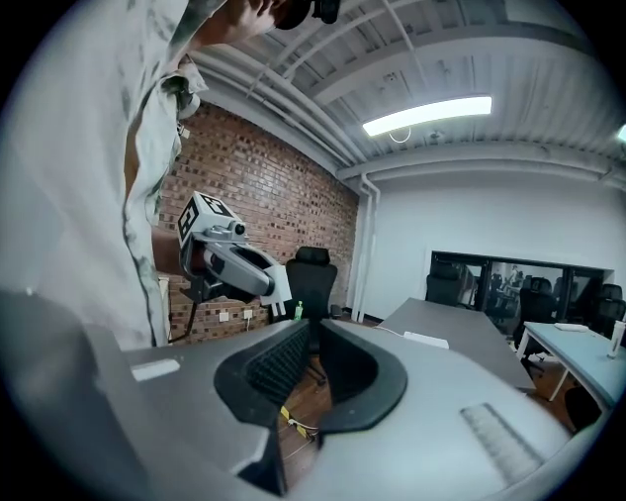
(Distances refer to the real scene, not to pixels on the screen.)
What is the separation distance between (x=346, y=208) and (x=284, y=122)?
154.5cm

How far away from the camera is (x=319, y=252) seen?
140.8 cm

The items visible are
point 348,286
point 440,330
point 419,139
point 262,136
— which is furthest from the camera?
point 348,286

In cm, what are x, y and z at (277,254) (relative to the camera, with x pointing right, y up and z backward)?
(-37.4, -4.7, -154.0)

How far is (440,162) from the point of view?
4.234 ft

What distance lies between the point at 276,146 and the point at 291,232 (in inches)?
37.75

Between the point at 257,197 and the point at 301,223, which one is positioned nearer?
the point at 257,197

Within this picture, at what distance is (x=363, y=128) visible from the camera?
42.70 inches

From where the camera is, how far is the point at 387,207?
88.30 inches

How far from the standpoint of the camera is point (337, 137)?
154.5 cm

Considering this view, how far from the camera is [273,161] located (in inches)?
54.22

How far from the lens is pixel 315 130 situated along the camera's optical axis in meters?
1.55

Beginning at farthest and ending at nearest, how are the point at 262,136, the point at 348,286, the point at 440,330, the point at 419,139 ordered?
the point at 348,286 > the point at 419,139 > the point at 262,136 > the point at 440,330

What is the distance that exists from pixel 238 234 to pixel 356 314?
2.44m

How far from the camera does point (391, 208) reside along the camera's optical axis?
2.19m

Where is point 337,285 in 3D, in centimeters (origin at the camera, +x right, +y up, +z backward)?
(40.7, -58.0, -240.5)

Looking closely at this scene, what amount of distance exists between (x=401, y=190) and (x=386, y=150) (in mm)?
688

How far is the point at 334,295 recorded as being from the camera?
2368mm

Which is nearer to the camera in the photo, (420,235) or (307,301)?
(307,301)

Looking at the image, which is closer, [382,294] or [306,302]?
[306,302]

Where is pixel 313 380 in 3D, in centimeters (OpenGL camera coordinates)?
(0.7, -107.9, -101.0)

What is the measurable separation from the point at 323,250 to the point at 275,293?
1266mm

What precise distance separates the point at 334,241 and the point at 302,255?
0.93m
